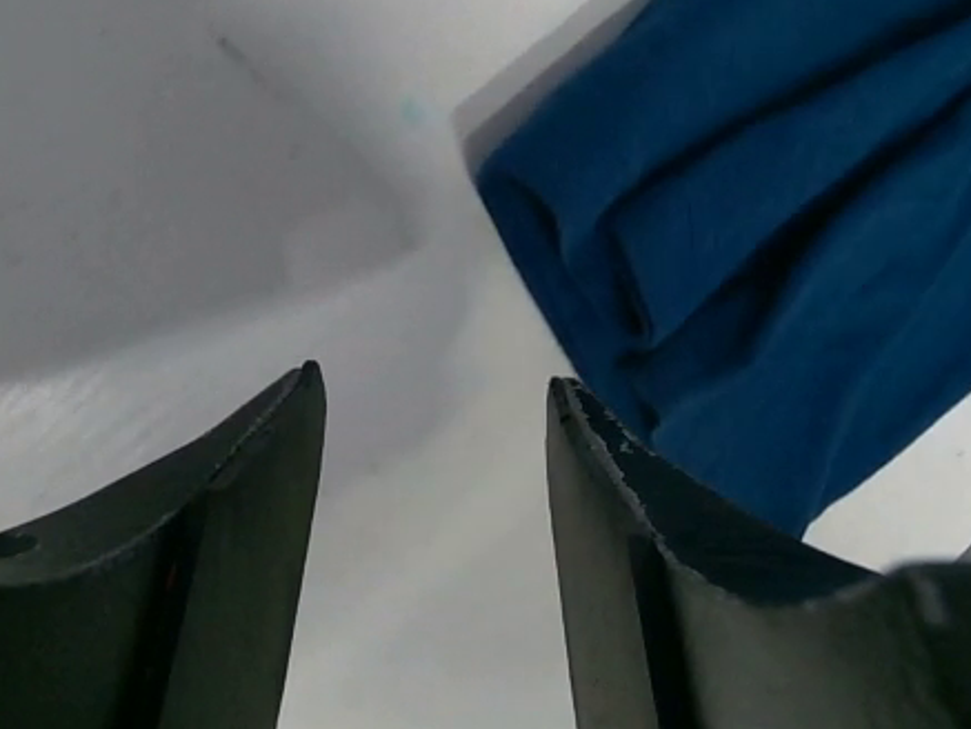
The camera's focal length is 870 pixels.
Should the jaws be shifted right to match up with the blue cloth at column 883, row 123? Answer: yes
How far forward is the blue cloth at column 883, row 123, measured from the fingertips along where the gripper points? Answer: 97 millimeters
